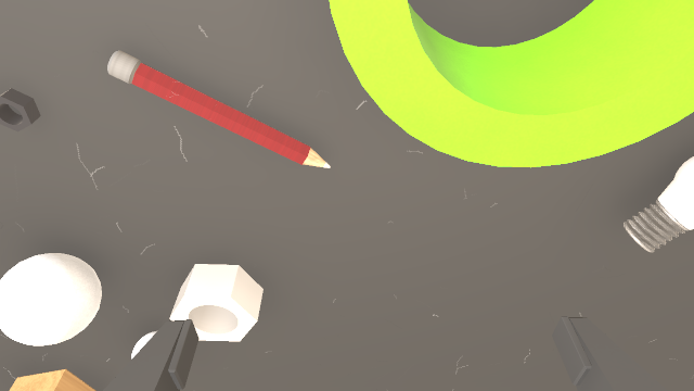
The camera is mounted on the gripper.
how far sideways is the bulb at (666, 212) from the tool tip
Right 123mm
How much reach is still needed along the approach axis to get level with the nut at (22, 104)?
76mm
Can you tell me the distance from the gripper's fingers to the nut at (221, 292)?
115mm
